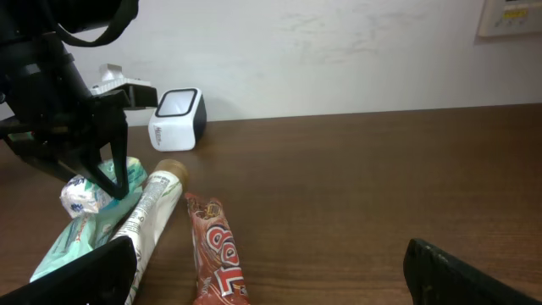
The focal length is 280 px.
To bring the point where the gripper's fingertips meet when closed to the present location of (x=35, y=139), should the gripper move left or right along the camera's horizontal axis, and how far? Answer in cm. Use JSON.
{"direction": "left", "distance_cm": 18.7}

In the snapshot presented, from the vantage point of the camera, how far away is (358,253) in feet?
0.94

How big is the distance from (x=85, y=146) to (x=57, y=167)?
5.2 centimetres

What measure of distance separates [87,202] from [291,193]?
0.792 ft

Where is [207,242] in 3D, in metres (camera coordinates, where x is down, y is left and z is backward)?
(0.100, 0.067, -0.300)

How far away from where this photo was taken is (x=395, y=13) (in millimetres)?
507

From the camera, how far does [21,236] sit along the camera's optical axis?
365 mm

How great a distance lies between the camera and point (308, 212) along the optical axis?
1.149ft

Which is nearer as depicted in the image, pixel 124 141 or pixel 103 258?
pixel 103 258

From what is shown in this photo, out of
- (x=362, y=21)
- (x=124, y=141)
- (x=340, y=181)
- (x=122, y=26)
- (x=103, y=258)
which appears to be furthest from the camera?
(x=362, y=21)

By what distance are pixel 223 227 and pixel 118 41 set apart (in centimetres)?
50.1

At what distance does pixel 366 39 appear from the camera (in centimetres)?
53.4

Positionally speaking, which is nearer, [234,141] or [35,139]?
[35,139]

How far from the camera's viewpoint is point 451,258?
0.248ft

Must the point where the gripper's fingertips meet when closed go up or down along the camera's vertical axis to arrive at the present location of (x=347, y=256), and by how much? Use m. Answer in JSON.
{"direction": "down", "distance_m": 0.074}

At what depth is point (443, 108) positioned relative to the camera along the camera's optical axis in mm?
583

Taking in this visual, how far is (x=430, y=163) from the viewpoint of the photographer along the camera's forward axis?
1.368 ft

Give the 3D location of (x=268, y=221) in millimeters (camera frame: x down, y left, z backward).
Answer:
(87, 1, -342)

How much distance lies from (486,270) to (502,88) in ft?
1.54

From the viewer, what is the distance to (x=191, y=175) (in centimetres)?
45.4

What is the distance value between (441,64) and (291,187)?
0.41 meters

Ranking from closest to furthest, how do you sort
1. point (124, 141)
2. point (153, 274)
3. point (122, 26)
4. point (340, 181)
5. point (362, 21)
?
point (122, 26) < point (124, 141) < point (153, 274) < point (340, 181) < point (362, 21)

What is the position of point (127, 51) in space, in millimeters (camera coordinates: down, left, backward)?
(-217, 306, -591)

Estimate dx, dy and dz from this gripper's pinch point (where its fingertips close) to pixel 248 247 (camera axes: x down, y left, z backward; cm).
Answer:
(7.4, 2.2, -21.4)

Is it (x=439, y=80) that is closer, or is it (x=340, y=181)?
(x=340, y=181)

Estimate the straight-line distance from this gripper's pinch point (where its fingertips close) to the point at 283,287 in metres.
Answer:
0.19

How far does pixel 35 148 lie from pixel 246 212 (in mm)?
229
